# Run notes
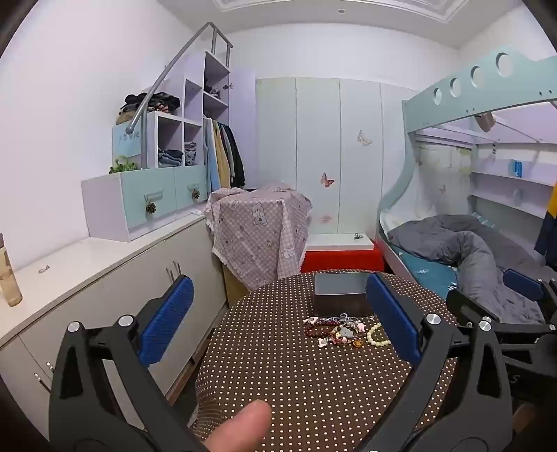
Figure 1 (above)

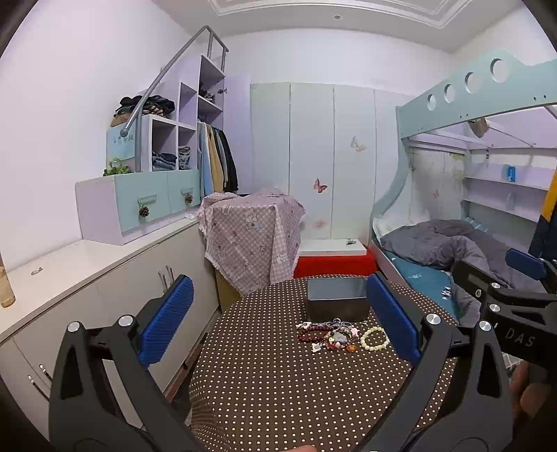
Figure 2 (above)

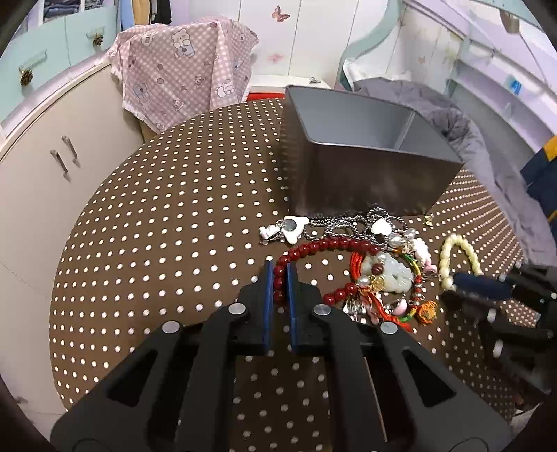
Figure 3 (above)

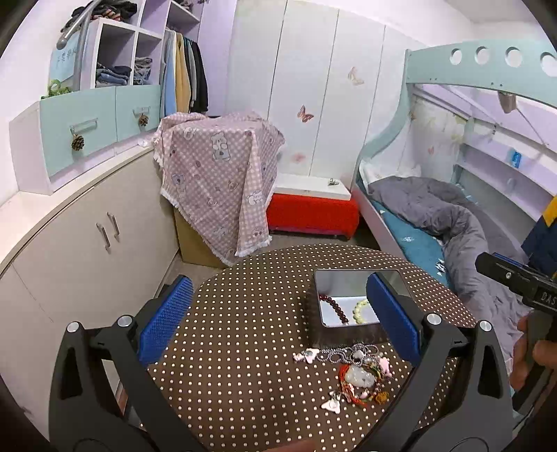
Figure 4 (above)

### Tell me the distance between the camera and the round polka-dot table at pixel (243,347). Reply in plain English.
Around 0.24 m.

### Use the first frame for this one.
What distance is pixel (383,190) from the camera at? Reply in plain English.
That's 1.80 m.

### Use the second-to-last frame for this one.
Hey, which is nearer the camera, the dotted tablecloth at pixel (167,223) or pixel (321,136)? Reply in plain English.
The dotted tablecloth at pixel (167,223) is nearer.

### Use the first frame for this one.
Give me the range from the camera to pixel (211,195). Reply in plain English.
1.29 m, roughly.

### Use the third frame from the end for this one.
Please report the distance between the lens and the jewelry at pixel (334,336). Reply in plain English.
About 0.37 m from the camera.

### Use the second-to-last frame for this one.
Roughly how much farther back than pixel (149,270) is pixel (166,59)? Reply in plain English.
My estimate is 0.48 m.

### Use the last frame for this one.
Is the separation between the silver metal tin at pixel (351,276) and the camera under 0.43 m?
Yep

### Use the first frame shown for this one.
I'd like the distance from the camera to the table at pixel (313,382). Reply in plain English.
Approximately 0.26 m.

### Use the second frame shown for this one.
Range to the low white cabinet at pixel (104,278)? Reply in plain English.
That's 0.50 m.

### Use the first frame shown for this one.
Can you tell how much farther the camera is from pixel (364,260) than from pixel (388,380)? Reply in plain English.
Estimated 1.38 m.

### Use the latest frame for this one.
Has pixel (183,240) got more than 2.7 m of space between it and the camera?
Nope

